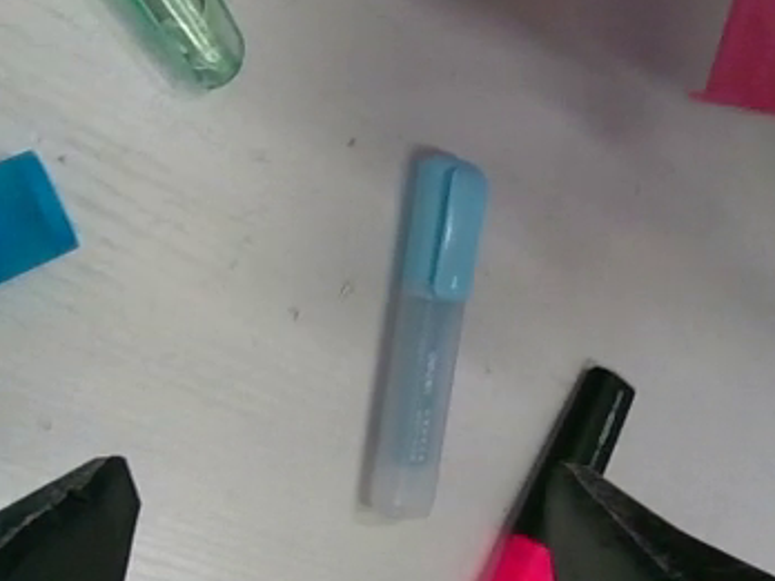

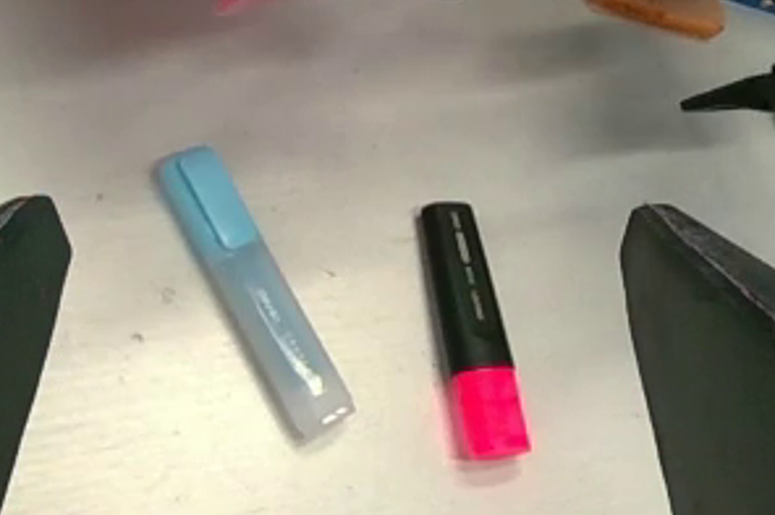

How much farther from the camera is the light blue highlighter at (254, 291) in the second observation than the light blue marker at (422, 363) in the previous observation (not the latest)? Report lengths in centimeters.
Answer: 9.8 centimetres
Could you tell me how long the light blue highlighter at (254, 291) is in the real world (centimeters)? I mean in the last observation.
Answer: 11.7 centimetres
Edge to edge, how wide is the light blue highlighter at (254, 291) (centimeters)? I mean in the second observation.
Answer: 2.5 centimetres
